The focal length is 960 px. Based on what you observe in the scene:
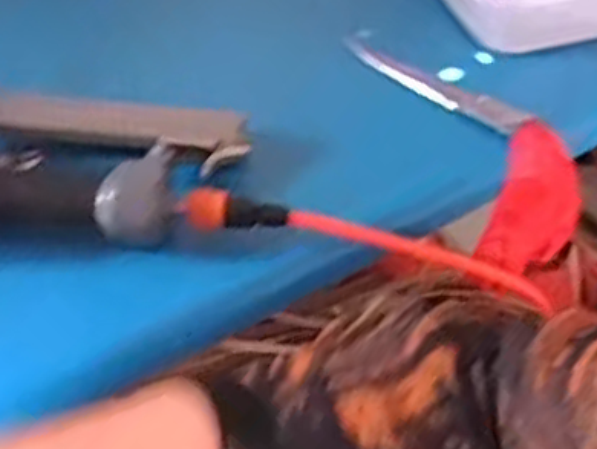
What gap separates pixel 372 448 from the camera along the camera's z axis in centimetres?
33.3

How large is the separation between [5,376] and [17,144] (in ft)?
0.603

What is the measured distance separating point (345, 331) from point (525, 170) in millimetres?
398

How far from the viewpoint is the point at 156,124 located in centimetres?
70.9

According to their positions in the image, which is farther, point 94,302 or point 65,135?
point 65,135

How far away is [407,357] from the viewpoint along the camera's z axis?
1.148 ft

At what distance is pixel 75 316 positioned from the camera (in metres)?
0.610

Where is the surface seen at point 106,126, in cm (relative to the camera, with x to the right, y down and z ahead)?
(-14.3, -7.3, 70.8)

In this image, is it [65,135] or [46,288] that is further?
[65,135]

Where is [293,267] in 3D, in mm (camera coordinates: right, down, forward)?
(-4, 29, 637)

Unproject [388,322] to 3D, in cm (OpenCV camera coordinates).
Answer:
(3.4, 3.7, 36.4)

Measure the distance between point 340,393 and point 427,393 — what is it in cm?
3.1

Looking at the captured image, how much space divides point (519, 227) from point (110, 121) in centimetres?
32.8

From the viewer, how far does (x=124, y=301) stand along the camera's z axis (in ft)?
2.037

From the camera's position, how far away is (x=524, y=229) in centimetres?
76.2

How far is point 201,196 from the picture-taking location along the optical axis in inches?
24.70

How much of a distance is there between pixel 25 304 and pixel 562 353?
0.383m

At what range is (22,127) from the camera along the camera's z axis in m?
0.705

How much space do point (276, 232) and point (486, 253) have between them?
0.704 ft

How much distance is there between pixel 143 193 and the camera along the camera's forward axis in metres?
0.621
